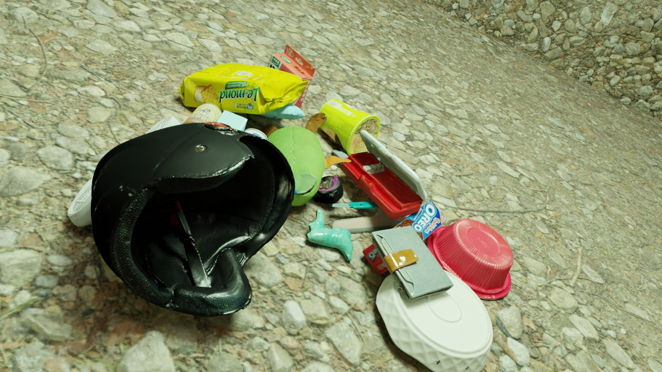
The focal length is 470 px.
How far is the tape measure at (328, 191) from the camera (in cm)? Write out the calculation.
Endpoints: (314, 195), (342, 195)
Physical span ≈ 5.6 cm
Apparent span = 342 - 314 = 28 px
Depth = focal length · physical span / apparent span = 470 · 5.6 / 28 = 94.0 cm
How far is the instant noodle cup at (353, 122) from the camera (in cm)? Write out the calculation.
Endpoints: (319, 111), (378, 136)
Physical span ≈ 15.1 cm
Apparent span = √((378 - 319)² + (136 - 111)²) = 64 px
Depth = focal length · physical span / apparent span = 470 · 15.1 / 64 = 110.9 cm
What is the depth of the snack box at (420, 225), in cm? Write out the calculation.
Endpoints: (369, 263), (439, 209)
Physical span ≈ 16.9 cm
Apparent span = √((439 - 369)² + (263 - 209)²) = 88 px
Depth = focal length · physical span / apparent span = 470 · 16.9 / 88 = 90.3 cm
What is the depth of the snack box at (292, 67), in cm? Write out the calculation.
Endpoints: (273, 54), (303, 102)
Physical span ≈ 13.7 cm
Apparent span = √((303 - 273)² + (102 - 54)²) = 57 px
Depth = focal length · physical span / apparent span = 470 · 13.7 / 57 = 113.0 cm
